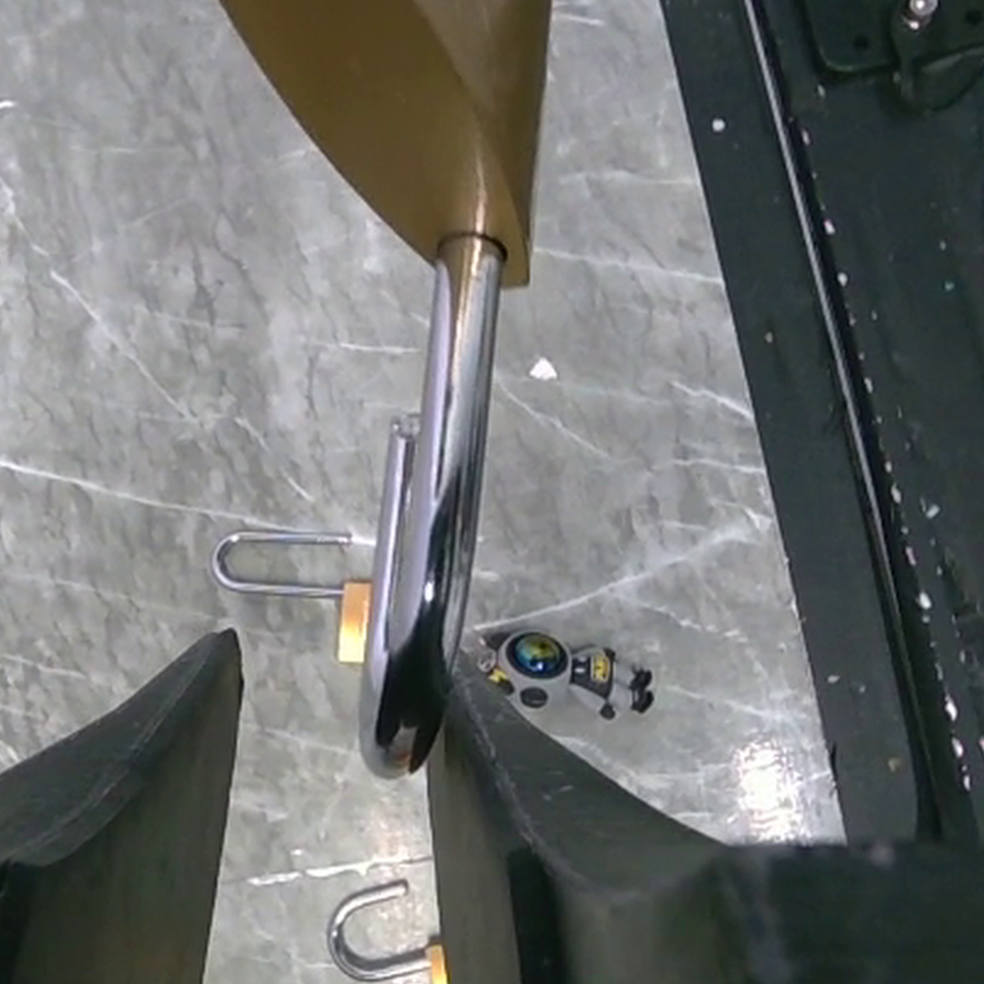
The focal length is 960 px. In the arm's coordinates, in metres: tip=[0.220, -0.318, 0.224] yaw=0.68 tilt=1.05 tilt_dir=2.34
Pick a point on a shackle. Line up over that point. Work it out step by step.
Shackle: at (435, 545)
Spot straight below the gripper: (453, 690)
Error right in the picture ≈ 0.021 m
Error up in the picture ≈ 0.011 m
Picture right, in the arm's axes = (cos(yaw), sin(yaw)) = (cos(0.68), sin(0.68)) = (0.778, 0.629)
Picture up, in the arm's axes = (-sin(yaw), cos(yaw)) = (-0.629, 0.778)
Move = error right × picture right + error up × picture up = 0.021 × (0.778, 0.629) + 0.011 × (-0.629, 0.778) = (0.009, 0.022) m
New position = tip + move = (0.220, -0.318) + (0.009, 0.022) = (0.229, -0.296) m
Length of the move = √(0.009² + 0.022²) = 0.024 m
Already lined up (within 0.02 m)? 0.024 ≥ 0.02, so no
